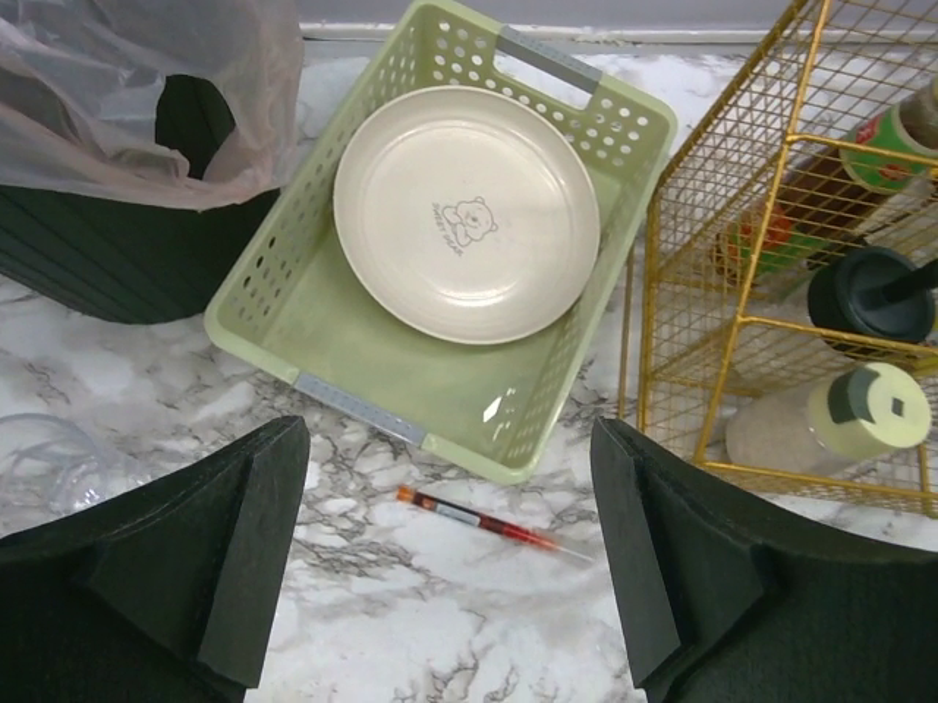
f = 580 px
### Where is the green basket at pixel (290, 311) left-right relative to the gripper fingers, and how far?
left 0.126 m

### I need to center on the red pen. Shift left or right?
left

### does the plate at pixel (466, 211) fall within 0.2 m of gripper tips
Write 1 for yes and 0 for no.
0

### From the tips of the fingers, how far forward along the approach axis is the green basket?
0.213 m

### Ignoring left-right and up-down, how far ahead of the fingers along the gripper's pointing direction is the red pen?
0.097 m

